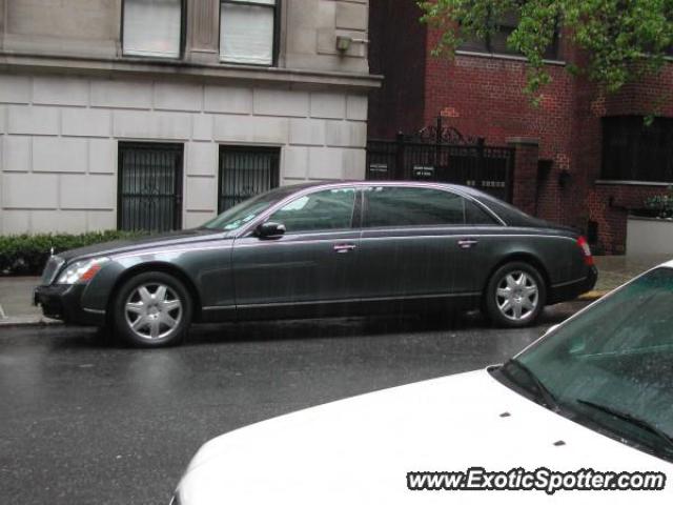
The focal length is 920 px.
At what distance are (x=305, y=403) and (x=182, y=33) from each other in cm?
1112

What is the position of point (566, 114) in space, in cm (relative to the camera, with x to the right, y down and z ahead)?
(569, -342, 2272)

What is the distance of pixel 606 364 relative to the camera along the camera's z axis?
3.23 m

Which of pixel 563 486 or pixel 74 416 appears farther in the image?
pixel 74 416

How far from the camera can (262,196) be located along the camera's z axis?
1010 centimetres

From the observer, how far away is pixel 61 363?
8.38 metres

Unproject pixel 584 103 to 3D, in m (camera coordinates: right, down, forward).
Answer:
(6.12, -3.67, 22.67)

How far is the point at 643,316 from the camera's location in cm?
344

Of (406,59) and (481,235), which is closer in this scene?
(481,235)

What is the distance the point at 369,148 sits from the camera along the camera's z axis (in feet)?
59.4

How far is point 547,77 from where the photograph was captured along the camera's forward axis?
15375 millimetres

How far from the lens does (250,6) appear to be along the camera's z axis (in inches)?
663

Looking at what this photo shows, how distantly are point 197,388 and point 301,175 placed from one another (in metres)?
10.2

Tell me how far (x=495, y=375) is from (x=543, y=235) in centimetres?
720

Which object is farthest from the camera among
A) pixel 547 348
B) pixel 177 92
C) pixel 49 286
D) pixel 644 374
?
pixel 177 92

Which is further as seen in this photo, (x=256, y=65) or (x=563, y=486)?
(x=256, y=65)

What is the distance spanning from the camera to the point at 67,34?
1552cm

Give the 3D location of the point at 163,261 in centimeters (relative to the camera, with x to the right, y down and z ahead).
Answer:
(-170, 9, 900)

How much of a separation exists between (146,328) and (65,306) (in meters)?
0.80

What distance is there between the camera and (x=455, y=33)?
19656 millimetres

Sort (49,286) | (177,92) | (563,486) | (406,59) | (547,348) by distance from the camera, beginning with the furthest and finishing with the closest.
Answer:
(406,59), (177,92), (49,286), (547,348), (563,486)

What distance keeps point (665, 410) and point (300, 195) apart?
7093mm

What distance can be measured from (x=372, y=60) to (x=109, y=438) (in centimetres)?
1829
